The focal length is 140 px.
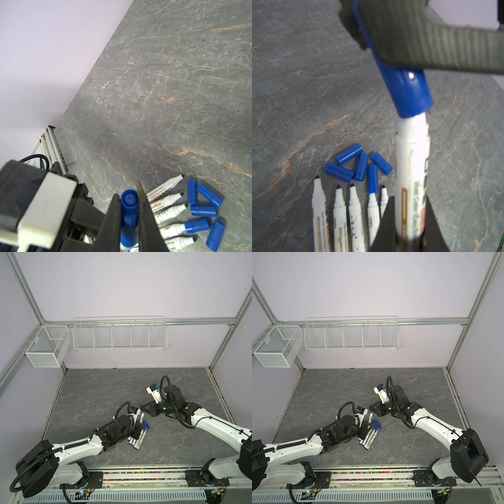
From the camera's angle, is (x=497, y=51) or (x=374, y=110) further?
(x=374, y=110)

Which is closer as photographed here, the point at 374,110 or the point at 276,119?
the point at 276,119

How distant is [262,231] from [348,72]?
0.229 metres

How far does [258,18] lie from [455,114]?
40.6 cm

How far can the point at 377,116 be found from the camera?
252 millimetres

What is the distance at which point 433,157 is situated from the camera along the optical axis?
241mm

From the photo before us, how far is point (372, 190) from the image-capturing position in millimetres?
189

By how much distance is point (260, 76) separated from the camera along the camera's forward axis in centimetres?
23.9

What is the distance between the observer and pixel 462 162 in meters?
0.250

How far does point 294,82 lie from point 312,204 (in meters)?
0.169

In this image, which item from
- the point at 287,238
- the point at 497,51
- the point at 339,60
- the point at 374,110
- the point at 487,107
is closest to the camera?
the point at 497,51

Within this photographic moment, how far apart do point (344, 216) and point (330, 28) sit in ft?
1.077

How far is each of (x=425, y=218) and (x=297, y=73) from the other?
26.8 centimetres

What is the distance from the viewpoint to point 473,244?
0.633ft

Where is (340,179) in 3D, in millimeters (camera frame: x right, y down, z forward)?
(-45, 63, 194)

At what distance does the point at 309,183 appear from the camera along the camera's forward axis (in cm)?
19.2

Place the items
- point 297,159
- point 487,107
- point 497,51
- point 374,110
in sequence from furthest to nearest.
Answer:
point 487,107
point 374,110
point 297,159
point 497,51

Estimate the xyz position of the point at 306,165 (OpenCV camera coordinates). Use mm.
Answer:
(-87, 46, 199)

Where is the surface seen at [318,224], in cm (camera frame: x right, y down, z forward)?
(-6.0, 9.7, 16.6)

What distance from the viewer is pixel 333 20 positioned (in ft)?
1.093

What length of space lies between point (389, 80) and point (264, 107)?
0.763ft

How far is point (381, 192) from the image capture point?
0.195 metres
